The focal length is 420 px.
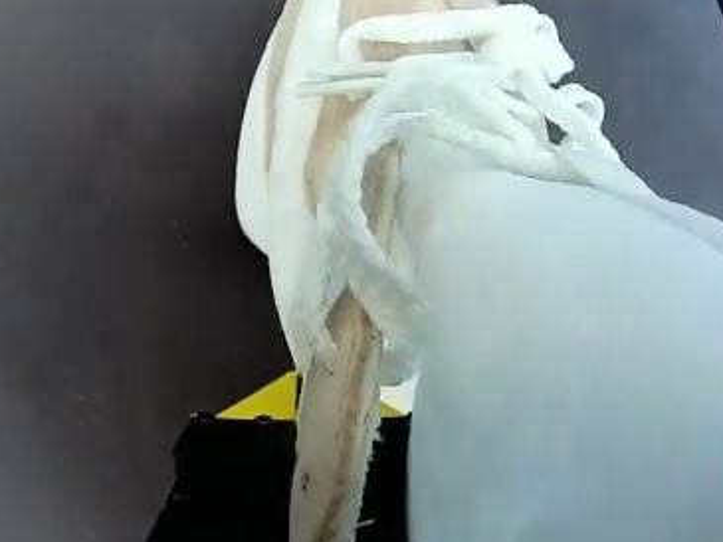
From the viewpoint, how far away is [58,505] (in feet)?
0.427

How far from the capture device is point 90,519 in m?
0.134

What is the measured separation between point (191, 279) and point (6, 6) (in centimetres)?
17.5

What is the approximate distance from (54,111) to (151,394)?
125 millimetres

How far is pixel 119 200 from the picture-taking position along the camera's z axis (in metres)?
0.140

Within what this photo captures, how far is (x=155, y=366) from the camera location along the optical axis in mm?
143

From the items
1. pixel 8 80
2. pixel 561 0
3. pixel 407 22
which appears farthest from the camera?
pixel 561 0

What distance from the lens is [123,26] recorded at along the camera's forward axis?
0.451 ft

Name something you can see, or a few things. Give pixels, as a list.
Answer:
- laces (456, 107)
- pale tongue (634, 444)

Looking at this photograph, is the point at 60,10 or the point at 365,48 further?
the point at 60,10

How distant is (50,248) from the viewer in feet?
0.435

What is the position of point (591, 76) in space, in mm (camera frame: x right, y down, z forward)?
(134, -104, 193)

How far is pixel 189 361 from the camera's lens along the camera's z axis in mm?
147

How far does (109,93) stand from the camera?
0.138 m

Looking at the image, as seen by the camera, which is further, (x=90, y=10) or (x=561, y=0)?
(x=561, y=0)

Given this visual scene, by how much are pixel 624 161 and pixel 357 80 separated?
0.189 metres

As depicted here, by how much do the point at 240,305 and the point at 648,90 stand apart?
0.888ft

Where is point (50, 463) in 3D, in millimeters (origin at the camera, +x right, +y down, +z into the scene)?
(-129, 91, 131)
